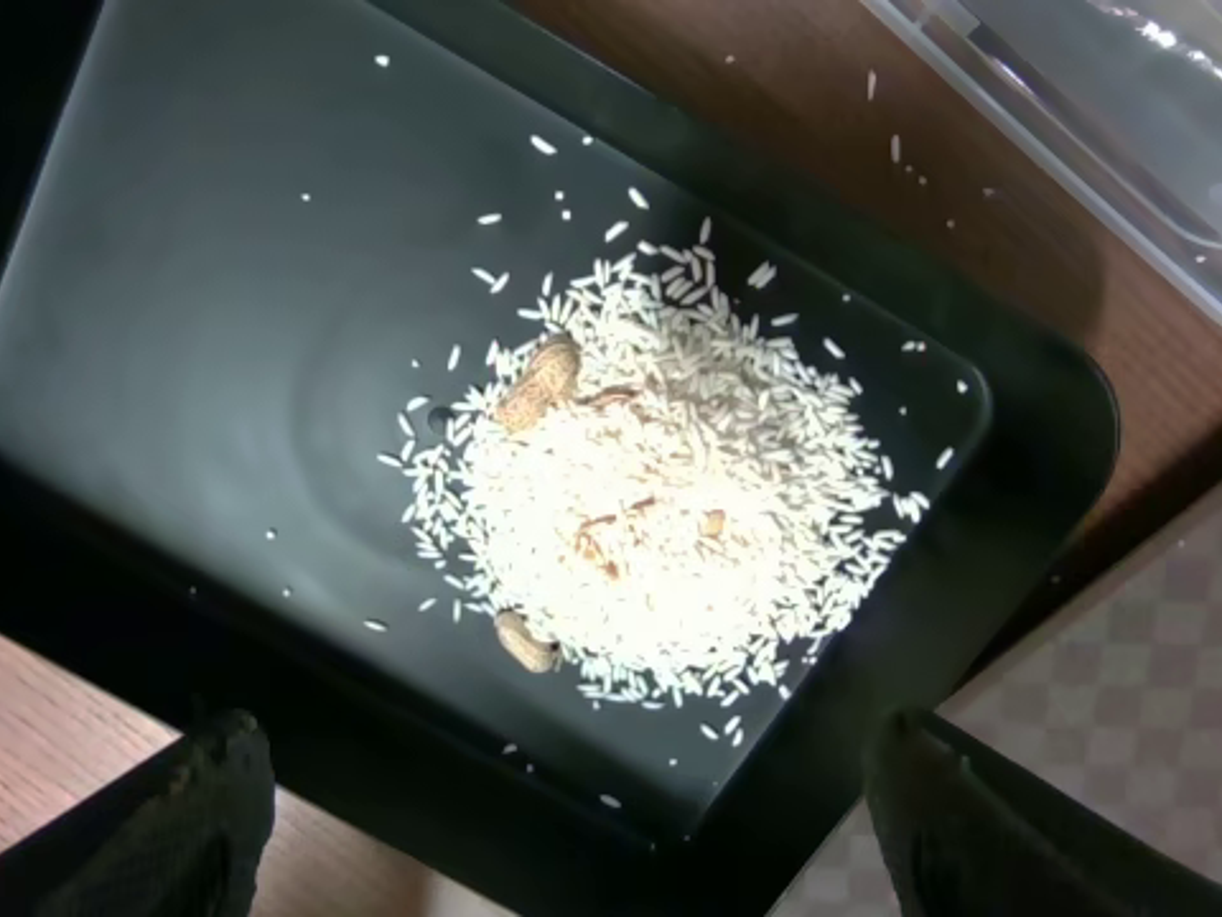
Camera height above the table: 21.8 cm.
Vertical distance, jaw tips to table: 13.4 cm.
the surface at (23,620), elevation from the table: 3.8 cm.
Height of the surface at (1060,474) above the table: 3.0 cm.
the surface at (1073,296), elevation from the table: 0.0 cm.
